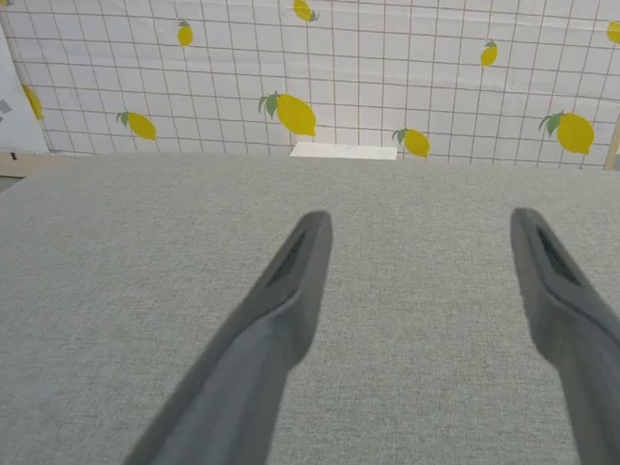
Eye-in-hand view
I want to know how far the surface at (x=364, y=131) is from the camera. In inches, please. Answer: 37.5
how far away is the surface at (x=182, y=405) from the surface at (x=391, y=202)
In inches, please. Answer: 12.8
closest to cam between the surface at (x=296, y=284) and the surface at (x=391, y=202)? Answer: surface at (x=296, y=284)
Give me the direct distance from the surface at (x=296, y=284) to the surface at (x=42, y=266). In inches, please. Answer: 12.6
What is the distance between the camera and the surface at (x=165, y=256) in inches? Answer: 13.5
